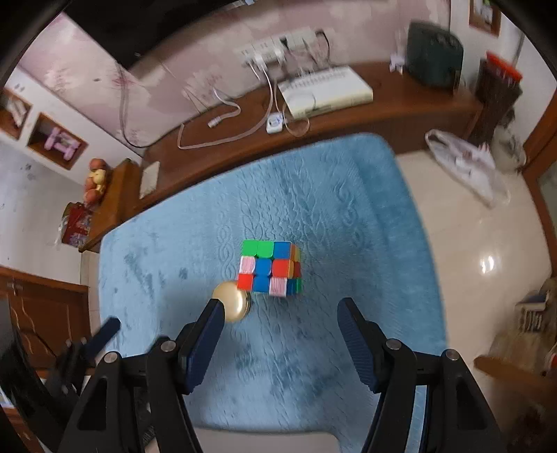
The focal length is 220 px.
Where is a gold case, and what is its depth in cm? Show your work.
Location: (232, 301)
Edges: (222, 282), (243, 317)
Span in pixels = sqrt((243 - 222)**2 + (317 - 282)**2) = 41 px
True span ~ 5.2 cm
Depth = focal length * true span / span in pixels = 220 * 5.2 / 41 = 27.9 cm
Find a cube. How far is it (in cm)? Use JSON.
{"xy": [266, 268], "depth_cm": 21.3}
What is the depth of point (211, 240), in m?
0.30
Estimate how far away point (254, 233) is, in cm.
28.5
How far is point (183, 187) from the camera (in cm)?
81.2
